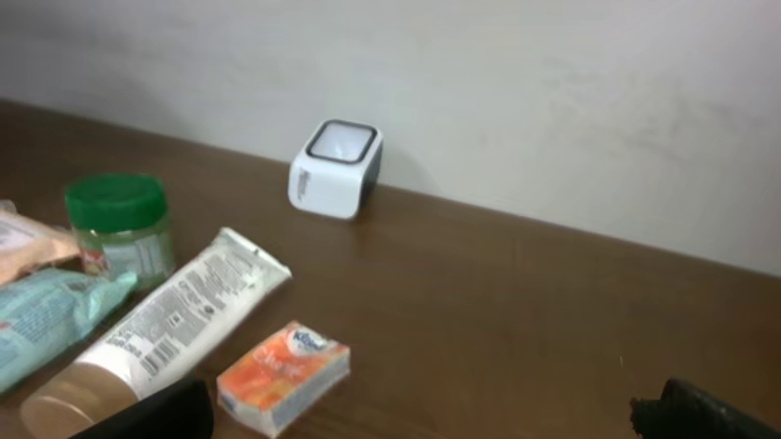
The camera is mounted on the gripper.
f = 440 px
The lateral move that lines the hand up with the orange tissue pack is 9 cm to the left.
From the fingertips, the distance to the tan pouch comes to 44 cm.
